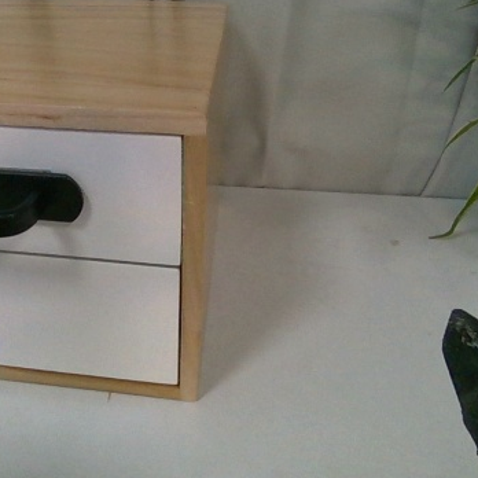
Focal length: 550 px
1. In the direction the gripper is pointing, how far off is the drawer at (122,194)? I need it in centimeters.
Around 17.0 centimeters forward.
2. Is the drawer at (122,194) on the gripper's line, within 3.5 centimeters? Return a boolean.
False
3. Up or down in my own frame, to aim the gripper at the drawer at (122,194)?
Move the gripper down.
